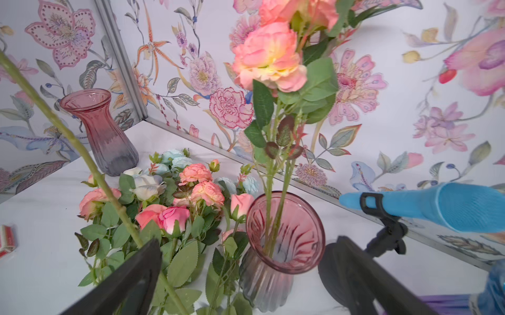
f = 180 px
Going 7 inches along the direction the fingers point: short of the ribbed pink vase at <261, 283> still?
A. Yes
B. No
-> B. No
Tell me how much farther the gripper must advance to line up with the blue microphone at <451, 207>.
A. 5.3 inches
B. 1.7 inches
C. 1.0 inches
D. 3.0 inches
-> D. 3.0 inches
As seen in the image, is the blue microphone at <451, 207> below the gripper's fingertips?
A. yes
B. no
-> B. no
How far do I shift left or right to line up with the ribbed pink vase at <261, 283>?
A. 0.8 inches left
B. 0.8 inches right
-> B. 0.8 inches right
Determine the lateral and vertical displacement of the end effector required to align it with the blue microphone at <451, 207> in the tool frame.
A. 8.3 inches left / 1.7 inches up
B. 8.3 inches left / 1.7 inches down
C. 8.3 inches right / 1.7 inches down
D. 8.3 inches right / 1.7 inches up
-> C. 8.3 inches right / 1.7 inches down
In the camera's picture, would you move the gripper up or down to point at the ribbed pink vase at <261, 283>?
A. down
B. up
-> A. down
